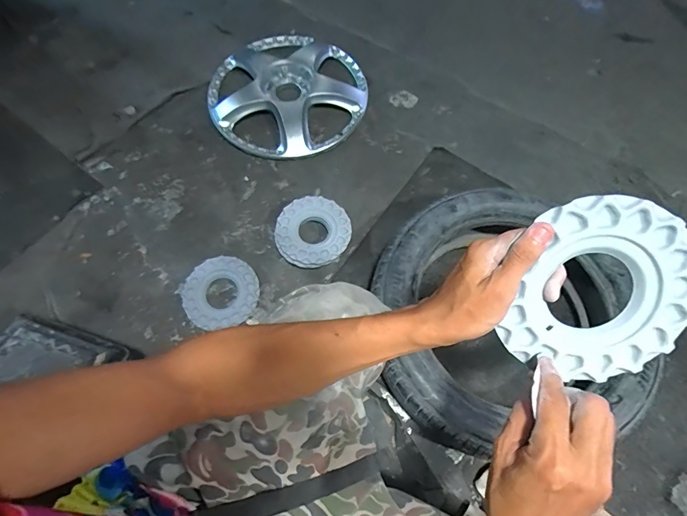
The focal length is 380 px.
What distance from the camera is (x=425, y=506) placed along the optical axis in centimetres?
44.7

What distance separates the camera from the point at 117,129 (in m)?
1.033

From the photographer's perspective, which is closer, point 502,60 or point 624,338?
point 624,338

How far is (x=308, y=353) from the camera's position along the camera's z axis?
346 millimetres

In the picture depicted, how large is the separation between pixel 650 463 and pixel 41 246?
139.2 centimetres

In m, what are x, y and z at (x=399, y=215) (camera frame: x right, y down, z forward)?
(0.138, -0.106, 0.935)

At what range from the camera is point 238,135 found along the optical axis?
1.040 meters

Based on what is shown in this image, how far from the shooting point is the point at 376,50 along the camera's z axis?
3.789ft

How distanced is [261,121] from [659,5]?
1.375m

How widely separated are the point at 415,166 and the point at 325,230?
301 mm

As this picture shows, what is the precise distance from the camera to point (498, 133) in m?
1.035

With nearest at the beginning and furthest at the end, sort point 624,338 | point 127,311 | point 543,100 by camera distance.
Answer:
point 624,338 < point 127,311 < point 543,100

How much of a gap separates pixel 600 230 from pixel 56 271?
1.066m

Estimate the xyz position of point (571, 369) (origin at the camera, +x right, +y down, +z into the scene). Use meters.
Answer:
(0.208, 0.102, 0.346)

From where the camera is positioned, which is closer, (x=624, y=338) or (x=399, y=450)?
(x=624, y=338)

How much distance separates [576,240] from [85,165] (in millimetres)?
1132

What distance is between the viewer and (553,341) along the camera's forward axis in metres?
0.339

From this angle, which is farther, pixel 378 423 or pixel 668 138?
pixel 668 138

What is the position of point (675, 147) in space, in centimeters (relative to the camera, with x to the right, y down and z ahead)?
(92.0, -30.5, 104.9)

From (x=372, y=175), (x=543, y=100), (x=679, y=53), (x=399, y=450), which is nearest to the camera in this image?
(x=399, y=450)

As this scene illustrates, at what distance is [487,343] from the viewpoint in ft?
2.601

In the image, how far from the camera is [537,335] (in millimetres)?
339

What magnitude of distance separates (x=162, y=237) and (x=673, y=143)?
4.575 ft
